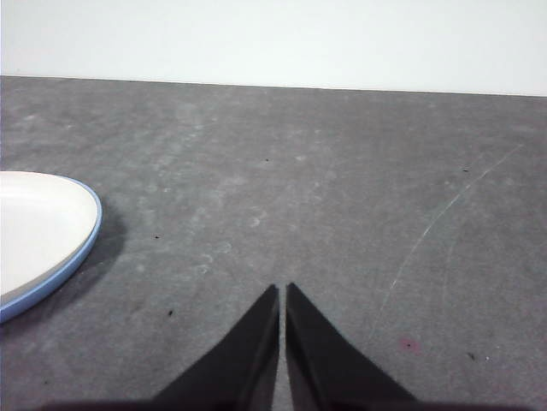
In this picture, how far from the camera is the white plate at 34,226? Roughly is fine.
337 mm
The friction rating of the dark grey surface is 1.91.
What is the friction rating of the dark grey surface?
1.91
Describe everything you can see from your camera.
A worn, dark grey surface fills most of the view, with a plain white background behind it. A round white dish with a blue rim is partly visible at the left edge, and two dark gripper fingers reach in from the bottom. The surface has scattered specks, a long pale scratch on the right and a small reddish spot.
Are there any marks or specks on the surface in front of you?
Yes, the surface has several specks and scratches on it.
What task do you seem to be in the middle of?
Unclear, nothing is being held
